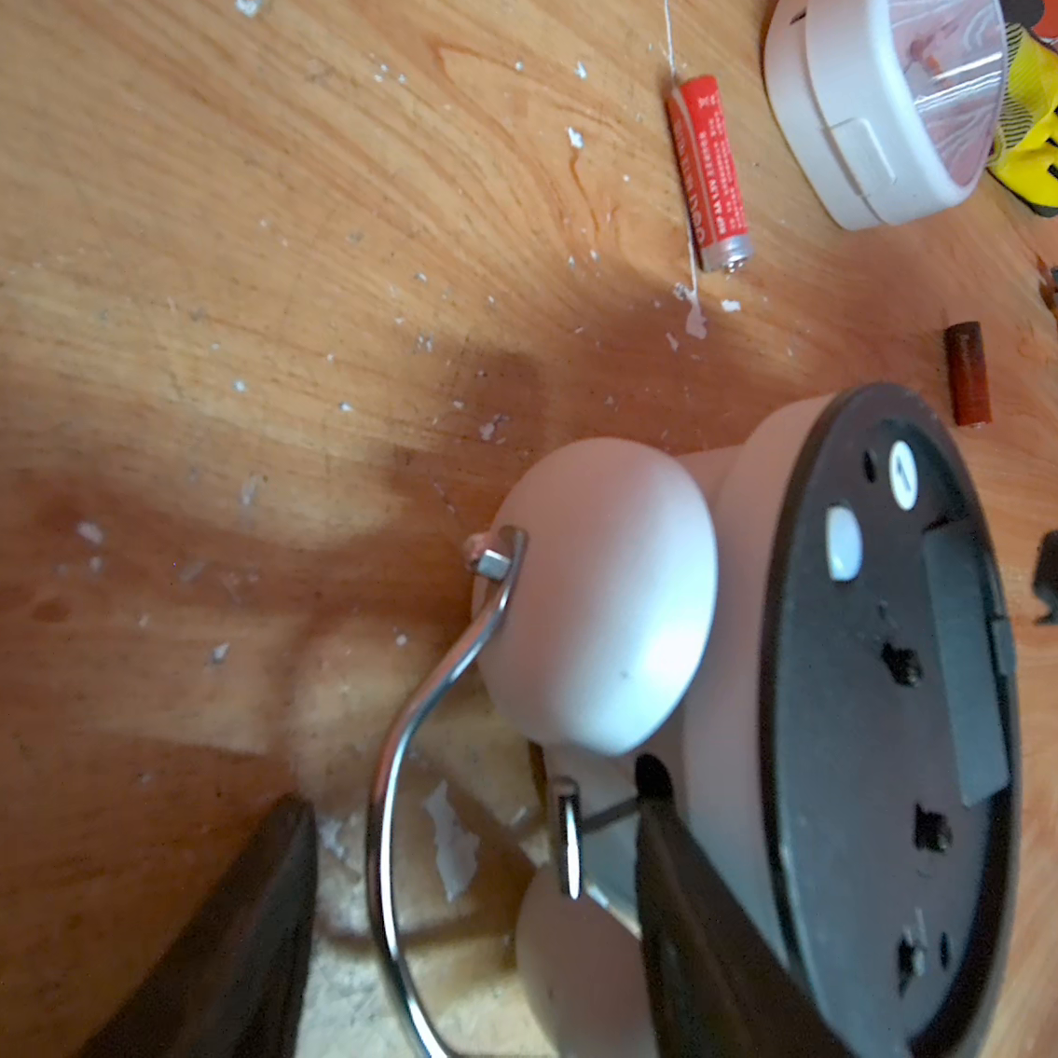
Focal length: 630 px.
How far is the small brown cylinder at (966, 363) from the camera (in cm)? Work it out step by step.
Real size ≈ 4.9 cm
Opposite edges: (961, 323), (974, 426)
Size in pixels = √((974 − 961)² + (426 − 323)²) = 104 px
Depth = focal length × real size / size in pixels = 630 × 4.9 / 104 = 29.7 cm
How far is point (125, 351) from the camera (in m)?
0.09
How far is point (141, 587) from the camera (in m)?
0.09
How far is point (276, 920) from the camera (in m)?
0.08
